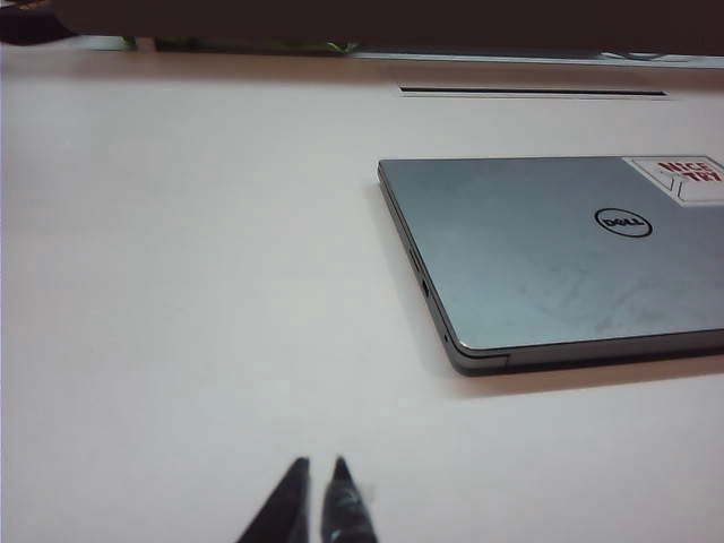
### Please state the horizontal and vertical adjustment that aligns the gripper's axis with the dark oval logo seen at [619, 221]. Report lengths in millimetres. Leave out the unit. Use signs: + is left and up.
-190, -72

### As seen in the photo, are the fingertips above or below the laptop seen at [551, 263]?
Below.

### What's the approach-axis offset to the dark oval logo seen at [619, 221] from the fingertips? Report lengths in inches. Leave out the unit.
11

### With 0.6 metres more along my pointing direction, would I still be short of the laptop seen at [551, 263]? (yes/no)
No.

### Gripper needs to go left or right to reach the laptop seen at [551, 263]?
right

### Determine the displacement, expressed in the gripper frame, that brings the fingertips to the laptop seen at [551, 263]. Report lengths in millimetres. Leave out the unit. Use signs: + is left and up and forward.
-123, -76, 230

